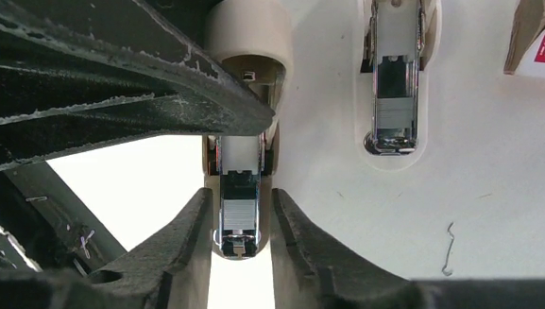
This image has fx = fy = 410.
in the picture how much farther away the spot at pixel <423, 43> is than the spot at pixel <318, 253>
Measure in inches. approximately 2.1 in
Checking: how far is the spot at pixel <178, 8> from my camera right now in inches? approximately 3.8 in
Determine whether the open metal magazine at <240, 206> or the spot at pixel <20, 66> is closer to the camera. the spot at pixel <20, 66>
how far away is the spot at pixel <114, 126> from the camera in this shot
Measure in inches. approximately 3.9 in
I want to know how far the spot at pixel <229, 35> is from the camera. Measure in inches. approximately 3.6 in
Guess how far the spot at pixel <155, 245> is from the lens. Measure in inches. approximately 3.6 in
